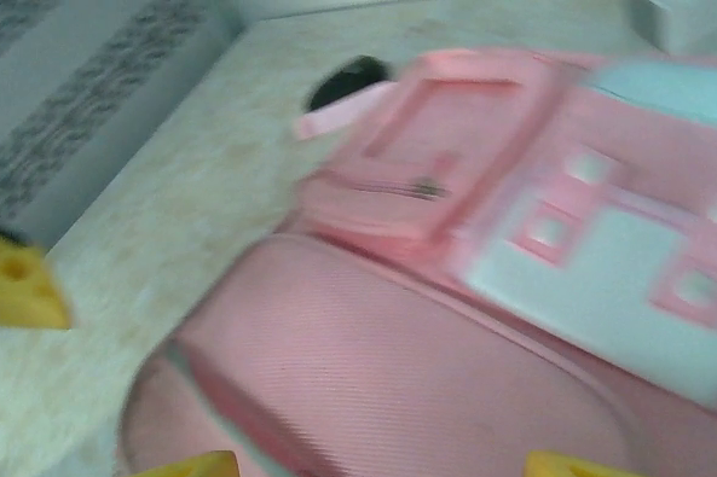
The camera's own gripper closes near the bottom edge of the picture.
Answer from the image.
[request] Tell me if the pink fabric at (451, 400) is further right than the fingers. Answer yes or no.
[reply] Yes.
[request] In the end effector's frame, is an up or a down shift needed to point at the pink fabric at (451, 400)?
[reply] Down.
